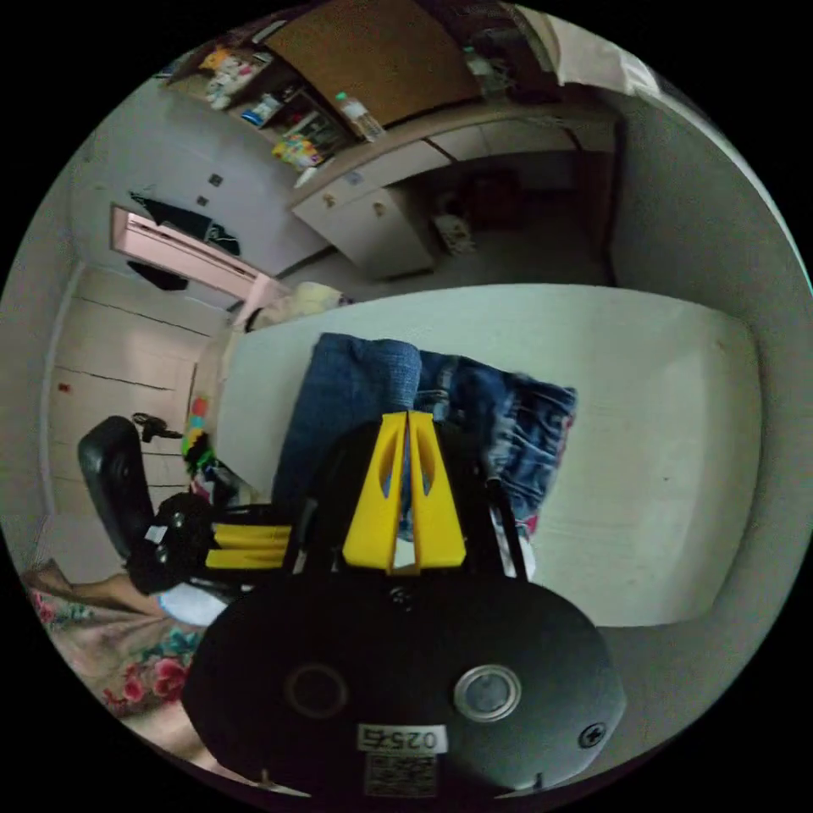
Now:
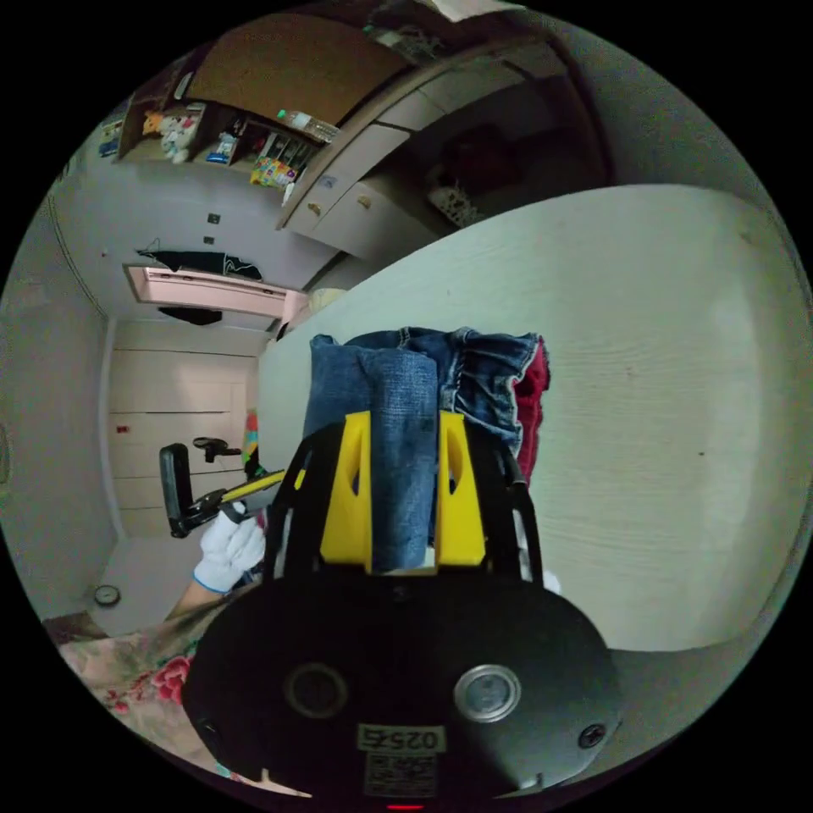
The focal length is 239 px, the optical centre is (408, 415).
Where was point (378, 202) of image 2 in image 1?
[391, 213]
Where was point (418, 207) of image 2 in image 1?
[423, 226]
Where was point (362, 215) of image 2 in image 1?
[372, 220]
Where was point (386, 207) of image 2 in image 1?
[396, 219]
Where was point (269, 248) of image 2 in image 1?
[259, 226]
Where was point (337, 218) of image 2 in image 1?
[346, 215]
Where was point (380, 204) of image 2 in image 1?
[392, 215]
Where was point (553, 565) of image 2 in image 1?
[570, 564]
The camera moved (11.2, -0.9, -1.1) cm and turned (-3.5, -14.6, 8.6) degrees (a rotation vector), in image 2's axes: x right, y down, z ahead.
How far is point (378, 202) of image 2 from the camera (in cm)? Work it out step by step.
Same point in image 1: (391, 213)
Lens distortion: too large to triangulate
Estimated depth ≈ 70.7 cm
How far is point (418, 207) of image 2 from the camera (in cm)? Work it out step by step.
Same point in image 1: (423, 226)
Lens distortion: too large to triangulate
Estimated depth ≈ 81.6 cm
